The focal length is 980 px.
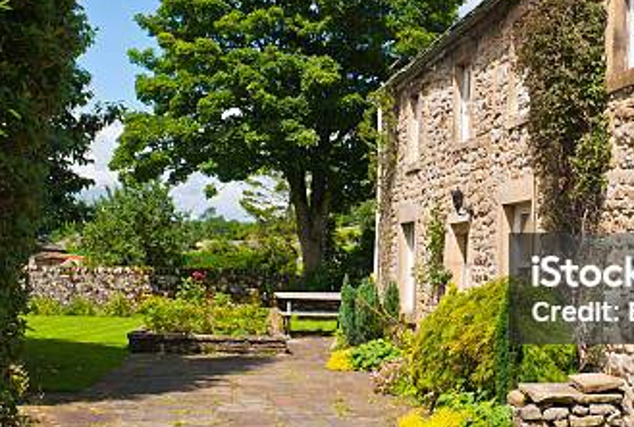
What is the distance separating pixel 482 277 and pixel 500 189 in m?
1.55

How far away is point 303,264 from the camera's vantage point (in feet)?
91.9

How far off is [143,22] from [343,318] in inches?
498

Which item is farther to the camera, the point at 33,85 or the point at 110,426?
the point at 110,426

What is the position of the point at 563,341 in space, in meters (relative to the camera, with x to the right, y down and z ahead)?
(2.68, 1.39, 10.61)

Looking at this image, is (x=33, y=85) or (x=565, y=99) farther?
(x=565, y=99)

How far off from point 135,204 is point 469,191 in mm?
22848

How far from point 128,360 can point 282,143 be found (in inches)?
367

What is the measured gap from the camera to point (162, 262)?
3484cm

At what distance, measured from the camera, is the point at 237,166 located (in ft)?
88.0

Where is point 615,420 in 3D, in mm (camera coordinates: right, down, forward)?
(2948, 2047, 9641)

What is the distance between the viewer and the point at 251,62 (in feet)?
85.9

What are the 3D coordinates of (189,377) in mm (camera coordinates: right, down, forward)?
(-1930, 2514, 15507)

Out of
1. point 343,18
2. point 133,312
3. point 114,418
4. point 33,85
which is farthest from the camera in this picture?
point 133,312

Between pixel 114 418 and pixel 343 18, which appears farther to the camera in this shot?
pixel 343 18

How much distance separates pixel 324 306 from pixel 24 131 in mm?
21004

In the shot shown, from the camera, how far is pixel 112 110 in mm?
18155

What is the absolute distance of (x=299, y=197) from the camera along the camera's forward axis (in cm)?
2770

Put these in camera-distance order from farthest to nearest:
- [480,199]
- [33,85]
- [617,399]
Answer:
[480,199], [617,399], [33,85]

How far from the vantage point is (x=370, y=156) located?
22596mm

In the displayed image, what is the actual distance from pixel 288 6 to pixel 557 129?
17384 mm

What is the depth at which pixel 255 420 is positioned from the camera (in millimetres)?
11429

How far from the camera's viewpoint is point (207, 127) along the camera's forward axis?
26.6m
